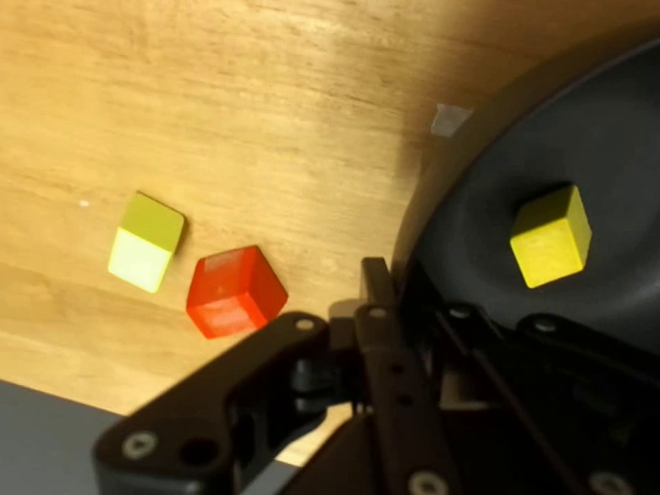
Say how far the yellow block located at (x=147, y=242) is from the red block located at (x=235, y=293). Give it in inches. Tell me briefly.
Somewhere around 1.9 in.
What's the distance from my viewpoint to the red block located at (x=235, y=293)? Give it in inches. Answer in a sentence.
It's about 9.8 in away.
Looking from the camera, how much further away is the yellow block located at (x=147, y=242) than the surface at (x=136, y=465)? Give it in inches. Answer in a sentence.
I'd say 6.3 in.
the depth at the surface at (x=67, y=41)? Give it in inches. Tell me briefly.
Close to 8.4 in.
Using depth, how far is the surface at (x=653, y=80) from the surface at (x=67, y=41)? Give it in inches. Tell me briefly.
About 8.8 in apart.
